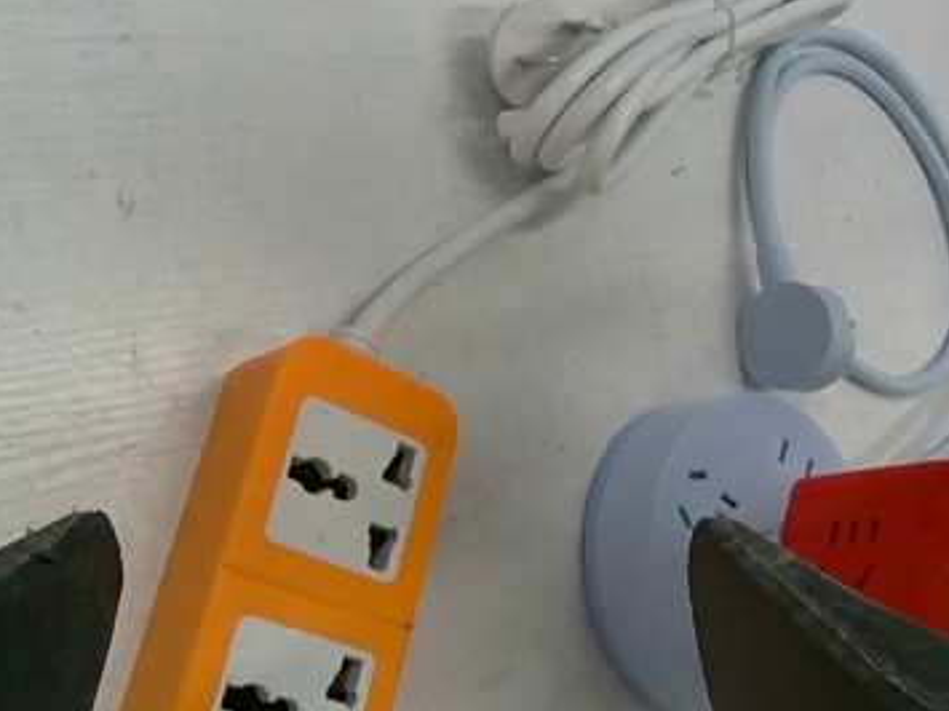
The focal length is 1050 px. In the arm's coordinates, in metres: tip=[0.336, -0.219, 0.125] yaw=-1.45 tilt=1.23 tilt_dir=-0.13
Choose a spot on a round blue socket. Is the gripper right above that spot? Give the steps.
Round blue socket: at (728, 455)
Where the gripper would land: (177, 591)
Offset right in the picture ≈ 0.161 m
Offset up in the picture ≈ 0.049 m
Picture right, in the arm's axes = (cos(yaw), sin(yaw)) = (cos(-1.45), sin(-1.45)) = (0.121, -0.993)
Picture up, in the arm's axes = (-sin(yaw), cos(yaw)) = (0.993, 0.121)
Move = offset right * picture right + offset up * picture up = 0.161 * (0.121, -0.993) + 0.049 * (0.993, 0.121) = (0.068, -0.154) m
New position = tip + move = (0.336, -0.219) + (0.068, -0.154) = (0.404, -0.373) m
Distance to move = sqrt(0.068^2 + (-0.154)^2) = 0.168 m
Lined up (within 0.02 m)? 0.168 >= 0.02, so no
